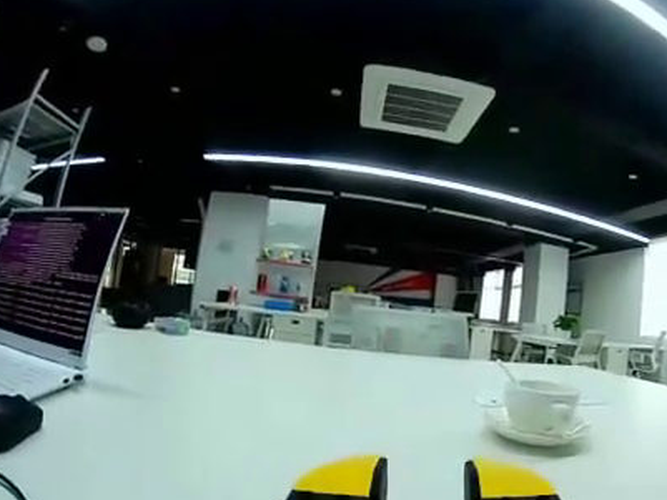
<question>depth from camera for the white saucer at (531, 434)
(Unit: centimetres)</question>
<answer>~31.6 cm</answer>
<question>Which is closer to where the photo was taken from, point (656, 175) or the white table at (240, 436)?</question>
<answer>the white table at (240, 436)</answer>
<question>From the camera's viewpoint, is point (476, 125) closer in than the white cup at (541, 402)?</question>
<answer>no</answer>
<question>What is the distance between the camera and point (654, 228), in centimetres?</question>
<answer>~353.9 cm</answer>
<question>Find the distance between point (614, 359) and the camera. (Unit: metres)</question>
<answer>~2.919 m</answer>
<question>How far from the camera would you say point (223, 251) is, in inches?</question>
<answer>~211.4 in</answer>
